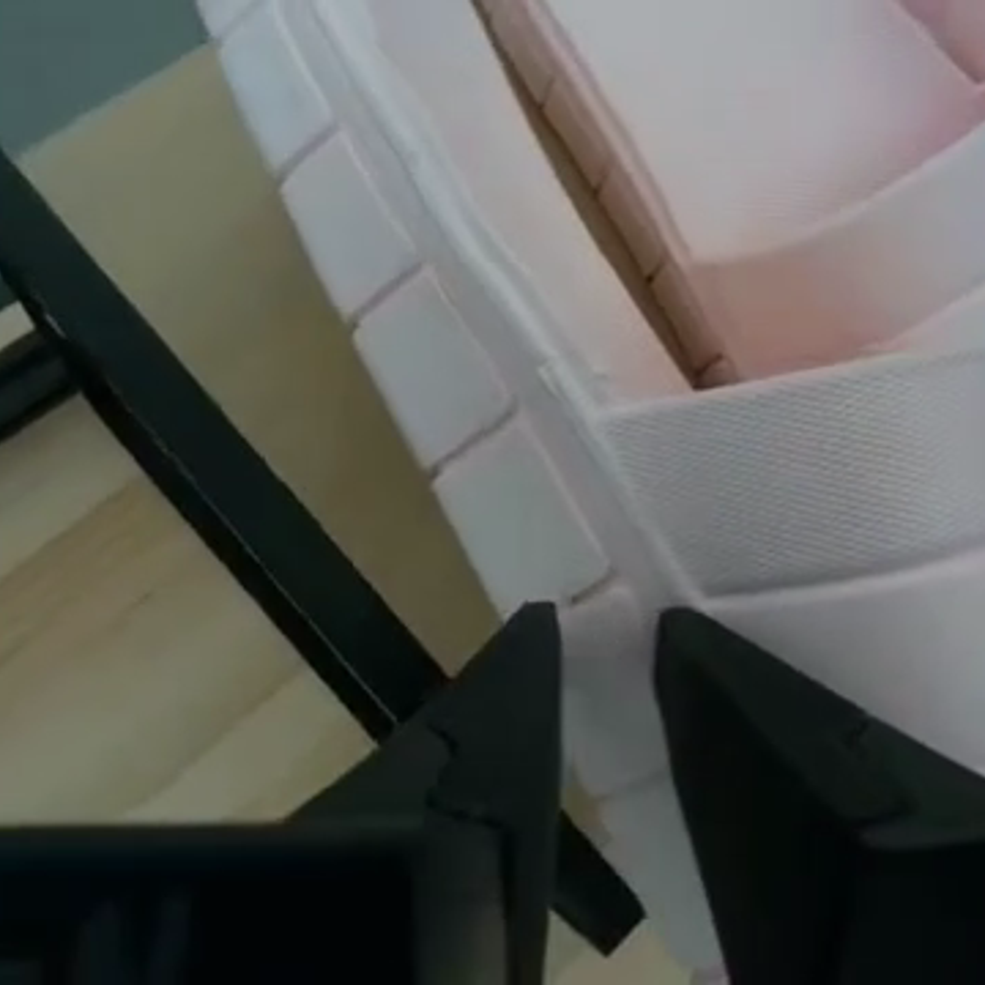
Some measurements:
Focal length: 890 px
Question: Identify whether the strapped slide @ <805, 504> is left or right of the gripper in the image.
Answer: right

